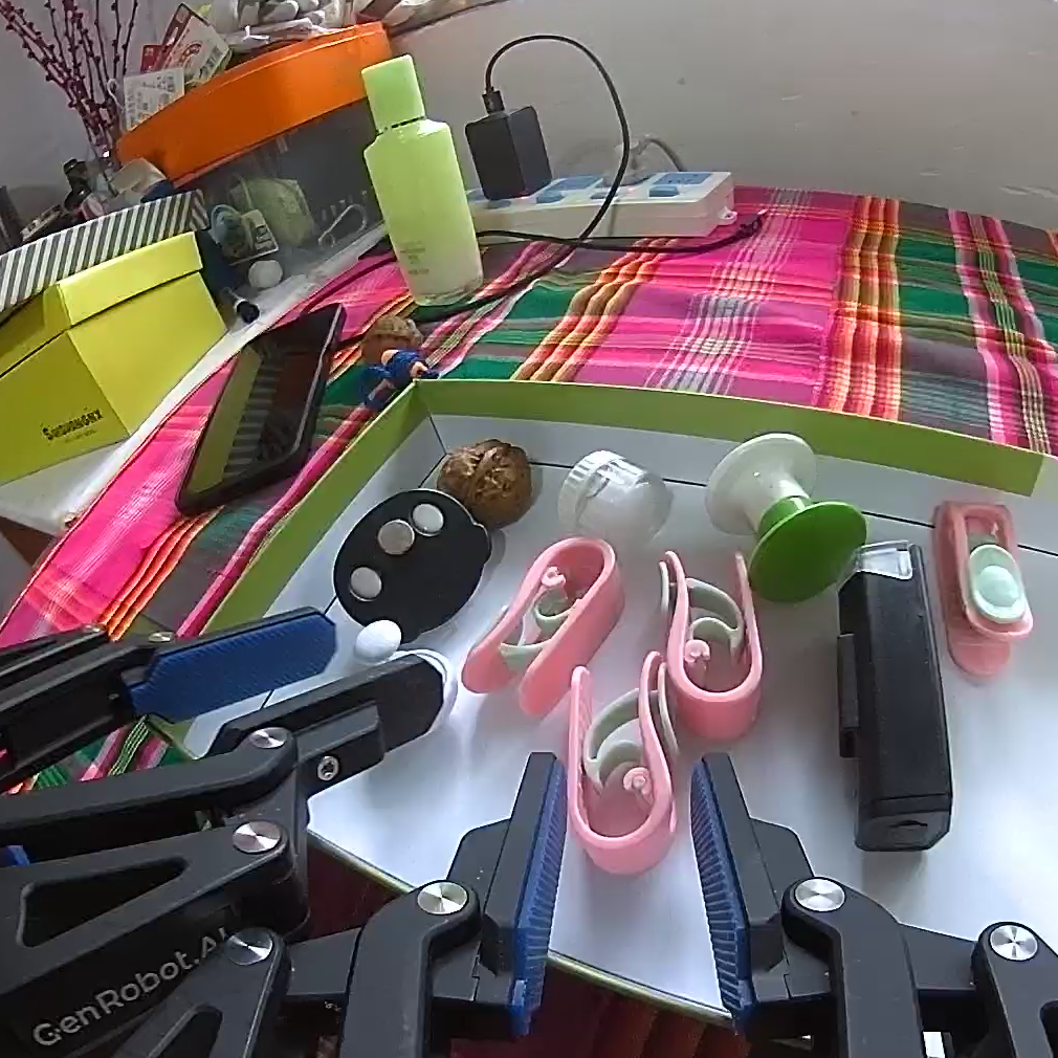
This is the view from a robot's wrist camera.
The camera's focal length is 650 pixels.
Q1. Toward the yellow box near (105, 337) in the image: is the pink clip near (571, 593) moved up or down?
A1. Up.

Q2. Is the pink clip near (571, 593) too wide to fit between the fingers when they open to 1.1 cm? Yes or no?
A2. Yes.

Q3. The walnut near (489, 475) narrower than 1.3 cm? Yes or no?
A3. No.

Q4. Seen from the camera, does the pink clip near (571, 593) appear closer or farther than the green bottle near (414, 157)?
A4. Closer.

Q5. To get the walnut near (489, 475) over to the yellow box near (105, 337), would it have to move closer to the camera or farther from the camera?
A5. Farther.

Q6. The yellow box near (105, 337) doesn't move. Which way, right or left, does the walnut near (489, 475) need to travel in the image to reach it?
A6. Left.

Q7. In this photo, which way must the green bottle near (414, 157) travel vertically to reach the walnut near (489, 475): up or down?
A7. Down.

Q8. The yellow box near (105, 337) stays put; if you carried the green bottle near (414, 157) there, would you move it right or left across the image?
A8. Left.

